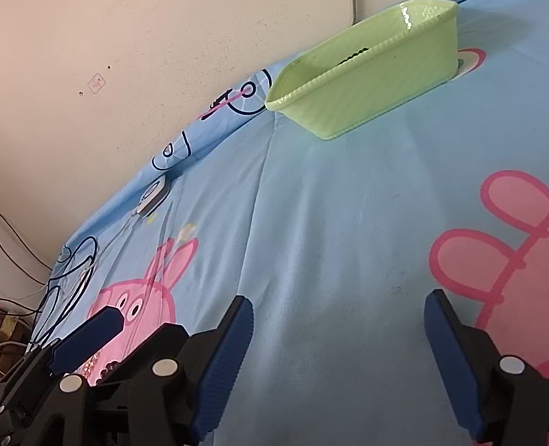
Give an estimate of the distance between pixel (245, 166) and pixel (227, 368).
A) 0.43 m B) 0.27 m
B

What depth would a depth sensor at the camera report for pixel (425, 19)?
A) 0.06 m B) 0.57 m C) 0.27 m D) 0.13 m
C

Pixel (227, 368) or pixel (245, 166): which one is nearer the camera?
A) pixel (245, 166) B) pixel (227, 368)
B

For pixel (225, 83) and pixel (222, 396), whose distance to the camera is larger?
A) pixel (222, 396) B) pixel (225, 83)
B

